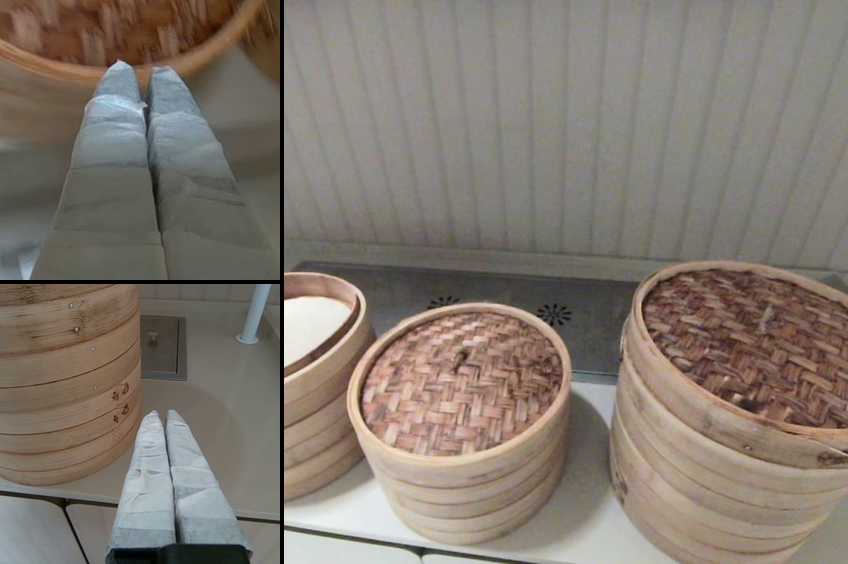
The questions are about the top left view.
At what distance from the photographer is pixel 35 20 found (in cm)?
31.8

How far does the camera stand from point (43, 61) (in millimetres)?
314

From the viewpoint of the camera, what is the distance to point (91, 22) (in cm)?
33.2

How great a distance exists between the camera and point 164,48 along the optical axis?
0.349m

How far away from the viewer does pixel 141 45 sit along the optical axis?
1.125 feet

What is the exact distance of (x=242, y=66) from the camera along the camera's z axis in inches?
22.41
